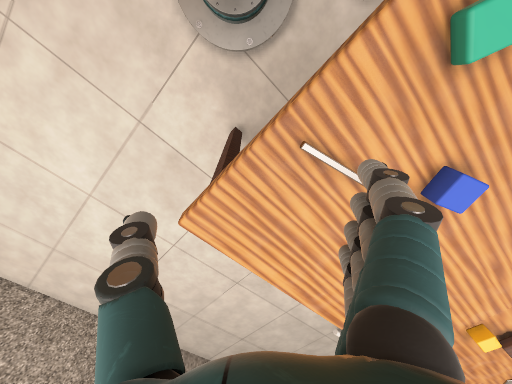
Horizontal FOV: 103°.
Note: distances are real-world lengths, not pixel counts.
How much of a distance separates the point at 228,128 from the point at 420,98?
901 millimetres

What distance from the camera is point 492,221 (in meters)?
0.413

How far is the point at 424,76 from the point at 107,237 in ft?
5.757

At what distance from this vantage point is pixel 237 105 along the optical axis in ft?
3.400

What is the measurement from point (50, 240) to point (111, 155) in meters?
0.857

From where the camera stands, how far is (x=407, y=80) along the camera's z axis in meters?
0.288

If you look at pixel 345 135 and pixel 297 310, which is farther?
pixel 297 310

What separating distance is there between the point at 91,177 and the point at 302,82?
50.67 inches

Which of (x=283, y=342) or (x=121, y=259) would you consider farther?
(x=283, y=342)

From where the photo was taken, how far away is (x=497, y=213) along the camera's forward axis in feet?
1.323

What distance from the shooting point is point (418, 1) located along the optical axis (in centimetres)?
24.8

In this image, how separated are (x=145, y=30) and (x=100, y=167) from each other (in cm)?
75.1

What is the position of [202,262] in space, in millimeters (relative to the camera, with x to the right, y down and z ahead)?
(-405, 533, 1549)

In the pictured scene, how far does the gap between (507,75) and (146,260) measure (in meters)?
0.490

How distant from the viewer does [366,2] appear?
861 millimetres

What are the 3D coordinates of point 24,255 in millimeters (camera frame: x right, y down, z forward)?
(-1660, 455, 1469)

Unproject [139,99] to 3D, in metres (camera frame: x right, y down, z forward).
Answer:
(-0.575, -0.457, 1.011)

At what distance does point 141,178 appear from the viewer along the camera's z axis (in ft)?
3.973

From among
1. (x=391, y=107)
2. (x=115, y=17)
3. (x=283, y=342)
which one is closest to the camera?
(x=391, y=107)

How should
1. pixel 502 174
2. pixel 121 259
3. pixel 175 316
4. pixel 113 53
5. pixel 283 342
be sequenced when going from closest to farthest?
pixel 121 259 < pixel 502 174 < pixel 113 53 < pixel 175 316 < pixel 283 342

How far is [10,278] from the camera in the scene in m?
1.574

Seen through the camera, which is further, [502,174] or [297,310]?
[297,310]

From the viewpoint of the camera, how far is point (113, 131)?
3.543 ft
